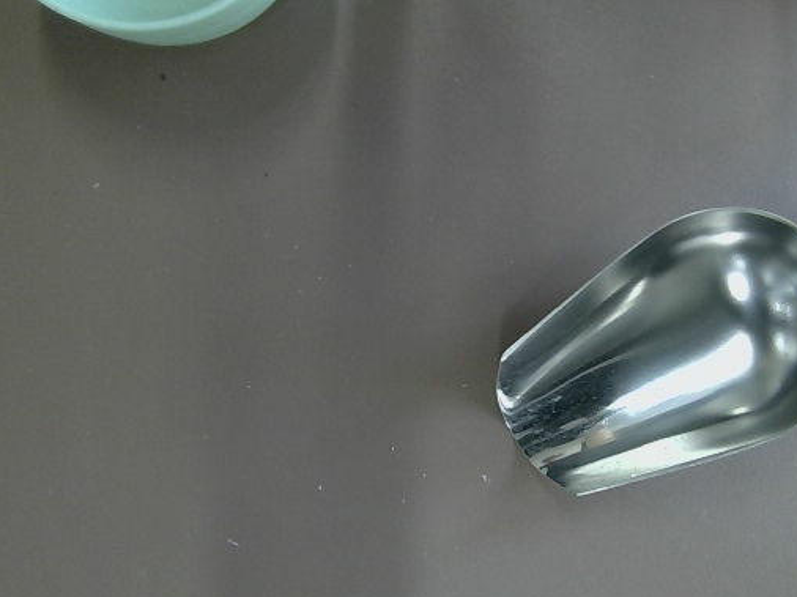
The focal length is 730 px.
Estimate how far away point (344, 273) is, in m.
0.332
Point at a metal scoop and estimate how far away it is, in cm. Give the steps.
Position in the image: (679, 350)
Opposite edges: (722, 208), (789, 427)
Size in pixels = √((789 − 722)² + (427 − 208)²) = 229 px
Physical size ≈ 9.3 cm
Distance from the camera = focal length × physical size / size in pixels = 730 × 9.3 / 229 = 29.6 cm
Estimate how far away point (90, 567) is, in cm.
33.3
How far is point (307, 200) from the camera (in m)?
0.332
